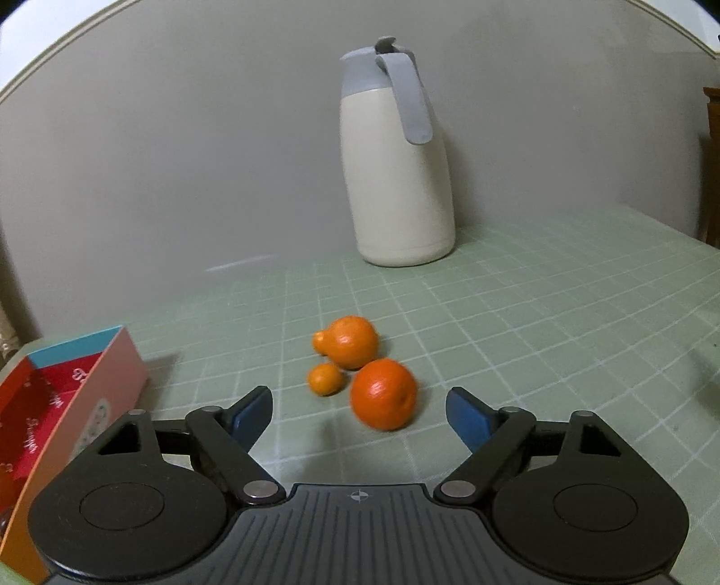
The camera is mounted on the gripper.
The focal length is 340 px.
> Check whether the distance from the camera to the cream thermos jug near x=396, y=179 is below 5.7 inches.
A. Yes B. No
B
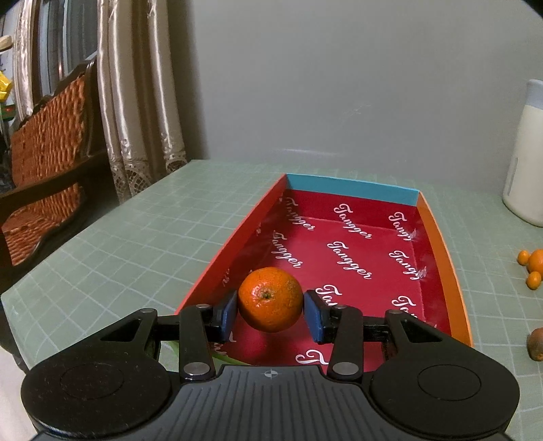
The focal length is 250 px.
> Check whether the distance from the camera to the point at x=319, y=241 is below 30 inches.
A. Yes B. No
A
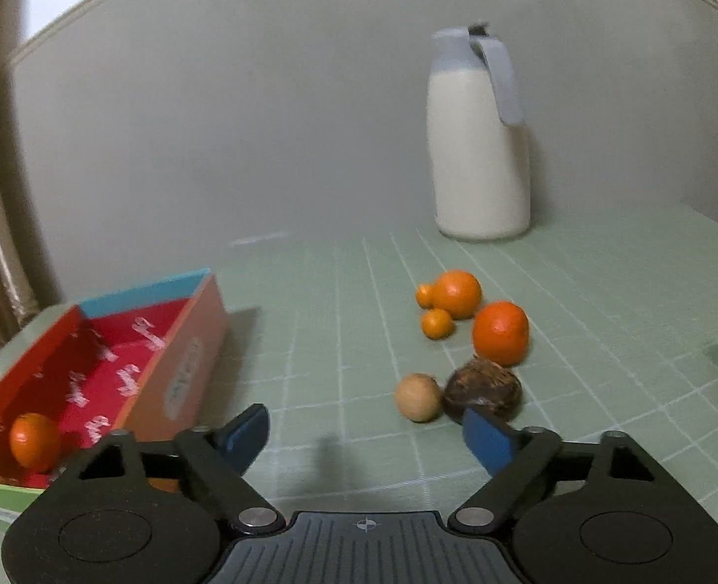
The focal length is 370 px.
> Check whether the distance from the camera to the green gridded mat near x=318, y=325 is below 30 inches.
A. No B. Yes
B
